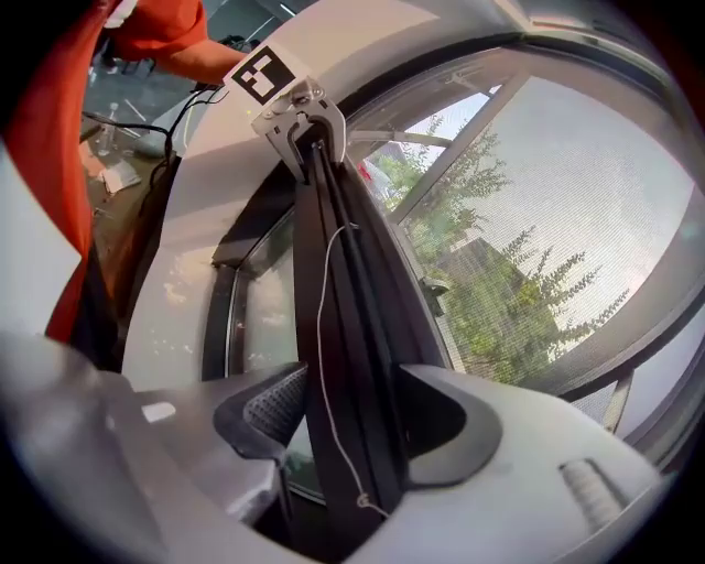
| the bar seen at (340,286) distance from lens | 11.4 cm. |
| farther of the point at (209,260) and the point at (350,280) | The point at (209,260). |
| the point at (494,320) depth estimate | 31.3 cm. |
| the point at (488,184)-the point at (250,221) closer to camera | The point at (488,184). |
| the point at (476,240) depth (from camera) | 36.0 cm. |
| the point at (459,313) depth from viewpoint | 39.0 cm. |
